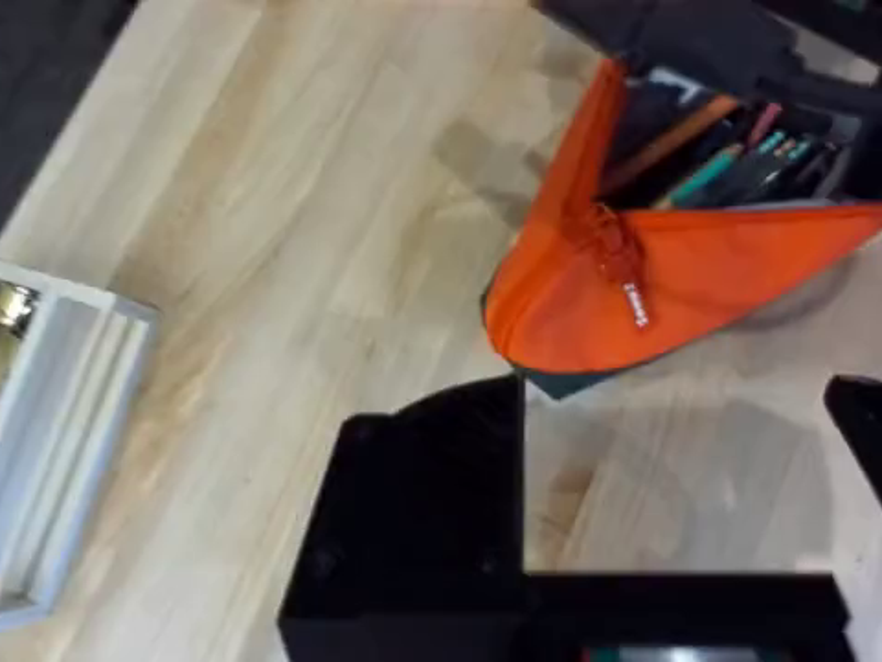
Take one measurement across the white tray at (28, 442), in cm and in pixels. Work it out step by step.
Actual size: about 18.7 cm
Edges: (31, 620), (63, 279)
Apparent size = sqrt((63 - 31)^2 + (620 - 279)^2) = 342 px
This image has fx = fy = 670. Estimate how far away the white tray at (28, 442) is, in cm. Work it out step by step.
Depth = focal length * actual size / apparent size = 670 * 18.7 / 342 = 36.6 cm
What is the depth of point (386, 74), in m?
0.427
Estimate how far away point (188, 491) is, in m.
0.385
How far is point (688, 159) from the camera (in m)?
0.356
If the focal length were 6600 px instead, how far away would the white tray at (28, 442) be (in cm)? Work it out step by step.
Depth = focal length * actual size / apparent size = 6600 * 18.7 / 342 = 360.9 cm
